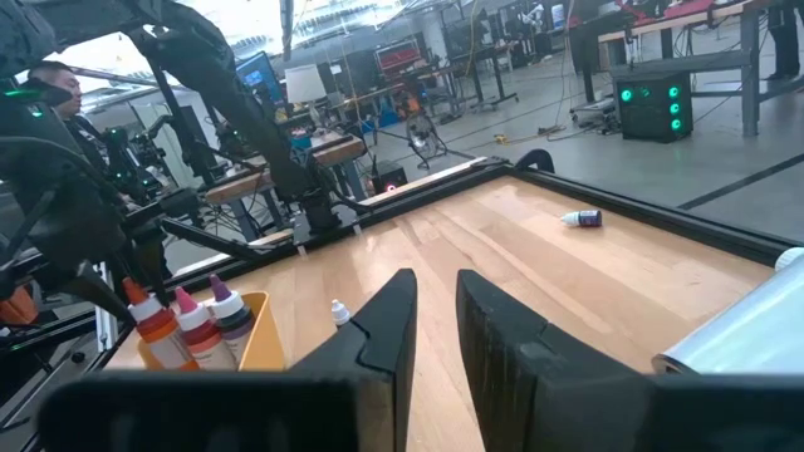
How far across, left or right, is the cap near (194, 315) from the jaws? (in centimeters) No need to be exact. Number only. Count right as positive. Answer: -20
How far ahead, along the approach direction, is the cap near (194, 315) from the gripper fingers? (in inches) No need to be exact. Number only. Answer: 9
